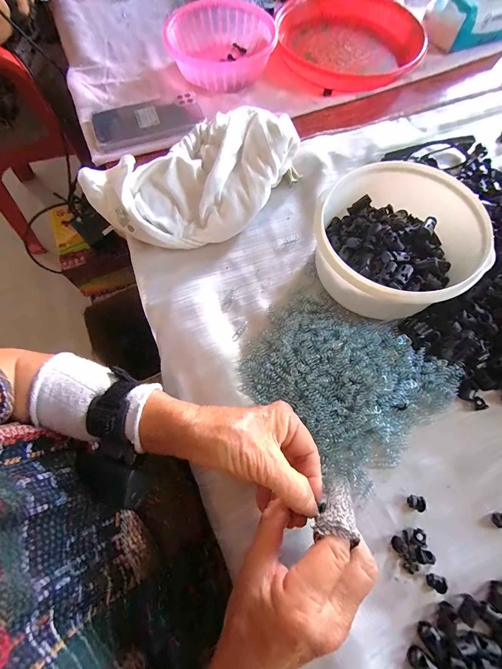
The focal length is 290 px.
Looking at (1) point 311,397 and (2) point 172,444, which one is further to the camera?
(1) point 311,397

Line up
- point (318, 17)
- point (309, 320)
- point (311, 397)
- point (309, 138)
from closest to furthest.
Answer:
point (311, 397)
point (309, 320)
point (309, 138)
point (318, 17)

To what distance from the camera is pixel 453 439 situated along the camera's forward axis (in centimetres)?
28.9

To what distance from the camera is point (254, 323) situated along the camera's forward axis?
0.329 meters

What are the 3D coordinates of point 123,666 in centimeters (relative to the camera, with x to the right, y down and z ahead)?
(-9.1, 23.9, 20.7)

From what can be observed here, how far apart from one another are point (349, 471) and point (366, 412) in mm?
59

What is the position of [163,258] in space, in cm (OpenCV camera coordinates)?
(-11.0, -9.5, 35.9)

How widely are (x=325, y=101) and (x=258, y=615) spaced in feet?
2.061

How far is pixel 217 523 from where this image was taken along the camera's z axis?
0.879 ft

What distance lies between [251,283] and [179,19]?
485 millimetres

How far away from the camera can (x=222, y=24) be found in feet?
1.666

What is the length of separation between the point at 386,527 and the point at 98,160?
1.937ft

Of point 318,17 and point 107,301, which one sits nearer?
point 318,17

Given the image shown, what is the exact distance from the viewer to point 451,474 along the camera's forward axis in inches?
10.98

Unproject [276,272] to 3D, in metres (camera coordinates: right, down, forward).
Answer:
(0.032, -0.076, 0.353)

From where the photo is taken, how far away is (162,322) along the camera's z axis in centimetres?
32.7

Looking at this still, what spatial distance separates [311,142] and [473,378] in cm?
37.1

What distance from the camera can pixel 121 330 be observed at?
2.661 feet

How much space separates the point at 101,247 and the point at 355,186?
60.5cm

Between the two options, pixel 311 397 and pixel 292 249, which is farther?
pixel 292 249

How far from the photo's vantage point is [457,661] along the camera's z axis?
22.5 centimetres

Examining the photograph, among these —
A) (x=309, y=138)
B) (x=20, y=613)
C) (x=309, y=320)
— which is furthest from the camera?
(x=309, y=138)

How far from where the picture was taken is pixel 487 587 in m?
0.247
